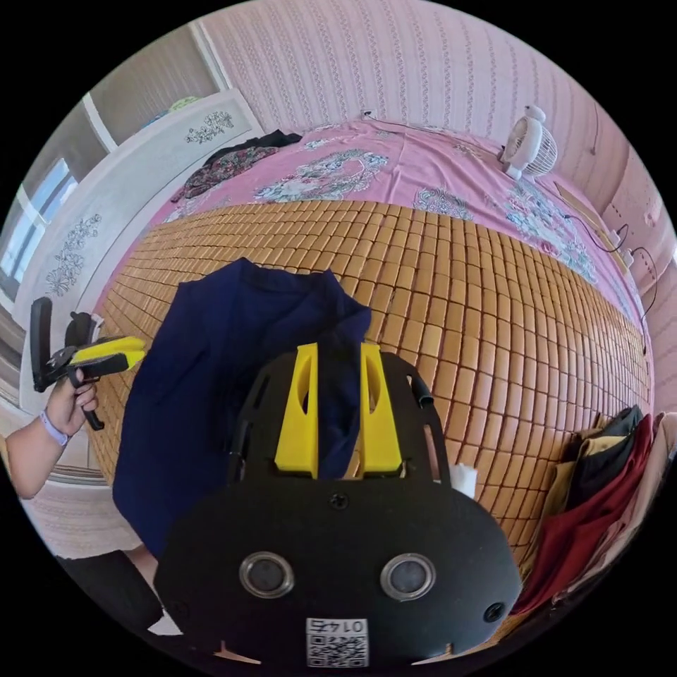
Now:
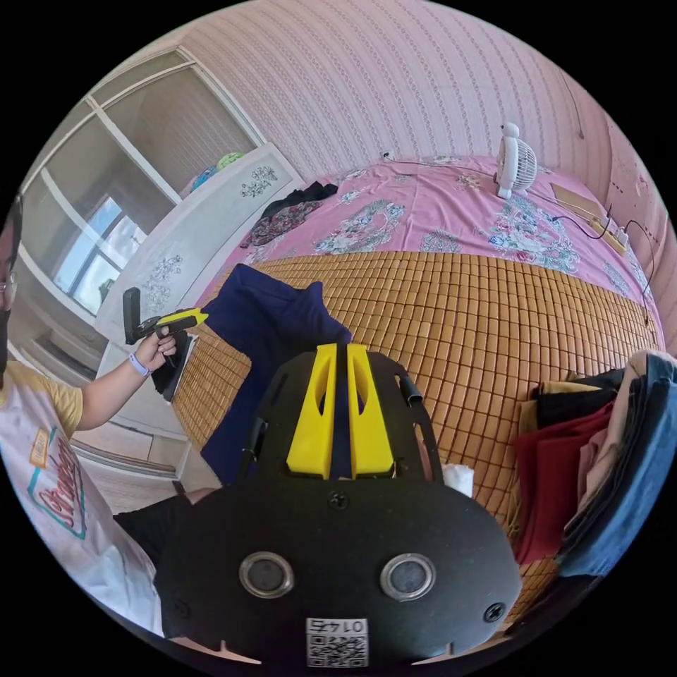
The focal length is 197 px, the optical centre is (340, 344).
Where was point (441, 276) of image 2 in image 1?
[451, 249]
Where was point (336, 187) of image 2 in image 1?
[299, 137]
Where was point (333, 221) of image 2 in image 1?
[288, 167]
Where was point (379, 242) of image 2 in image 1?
[351, 189]
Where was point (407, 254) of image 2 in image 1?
[396, 208]
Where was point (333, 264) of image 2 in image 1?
[275, 215]
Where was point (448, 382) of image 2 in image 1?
[471, 443]
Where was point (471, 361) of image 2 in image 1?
[505, 403]
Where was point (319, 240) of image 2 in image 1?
[263, 186]
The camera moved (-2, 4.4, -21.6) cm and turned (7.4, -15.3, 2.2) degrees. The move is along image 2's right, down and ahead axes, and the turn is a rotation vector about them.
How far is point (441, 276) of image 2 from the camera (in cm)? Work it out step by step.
In image 1: (451, 249)
Lens distortion: too large to triangulate
Estimated depth: about 43.2 cm
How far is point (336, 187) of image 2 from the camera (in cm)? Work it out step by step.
In image 1: (299, 137)
Lens distortion: too large to triangulate
Estimated depth: about 105.4 cm
